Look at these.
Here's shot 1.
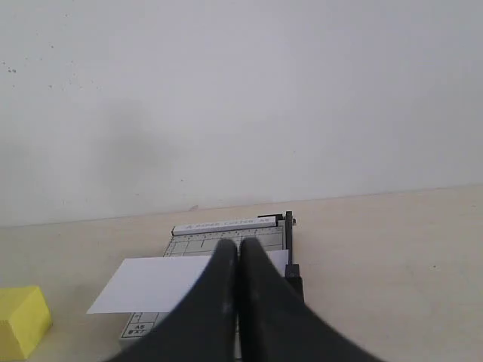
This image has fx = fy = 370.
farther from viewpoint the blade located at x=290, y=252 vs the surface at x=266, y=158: The surface at x=266, y=158.
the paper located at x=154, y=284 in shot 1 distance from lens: 47.5 cm.
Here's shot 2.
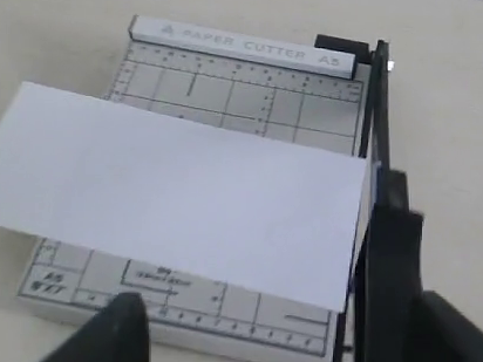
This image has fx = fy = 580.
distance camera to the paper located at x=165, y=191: 36.4 cm.
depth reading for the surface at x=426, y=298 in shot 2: 11.2 cm.
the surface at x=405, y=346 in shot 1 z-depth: 37.4 cm.
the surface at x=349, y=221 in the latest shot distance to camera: 34.9 cm.
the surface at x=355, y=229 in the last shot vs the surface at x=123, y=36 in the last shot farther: The surface at x=123, y=36 in the last shot.
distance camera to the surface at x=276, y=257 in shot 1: 48.1 cm.
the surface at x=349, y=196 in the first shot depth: 69.0 cm.
